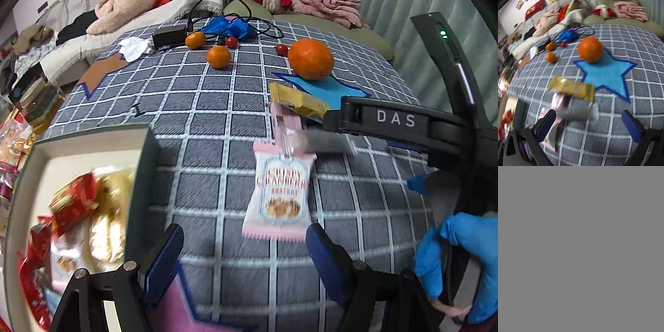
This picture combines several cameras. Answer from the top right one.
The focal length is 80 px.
(1) distance camera the yellow packet at [572, 88]
In m, please.
Solution: Approximately 0.145 meters
(2) The spot at [538, 103] is how far from the grey packet at [577, 112], in m?
Solution: Approximately 0.116 meters
(3) For this image, determine the depth of the grey packet at [577, 112]. In m, please.
Solution: Approximately 0.126 meters
(4) Does the spot at [538, 103] appear deeper in the image than the spot at [598, 108]?
Solution: Yes
(5) Which is further into the scene, the spot at [551, 76] or the spot at [651, 117]?
Solution: The spot at [551, 76]
